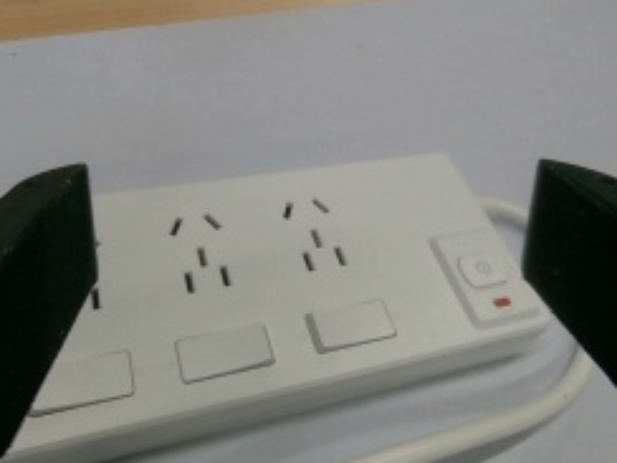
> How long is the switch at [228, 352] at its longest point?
I make the switch at [228, 352] about 2.9 centimetres.
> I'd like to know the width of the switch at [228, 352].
My estimate is 1.2 centimetres.
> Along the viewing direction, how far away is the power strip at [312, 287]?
The depth is 19.3 centimetres.
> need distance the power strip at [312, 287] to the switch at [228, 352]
Roughly 3.9 centimetres.
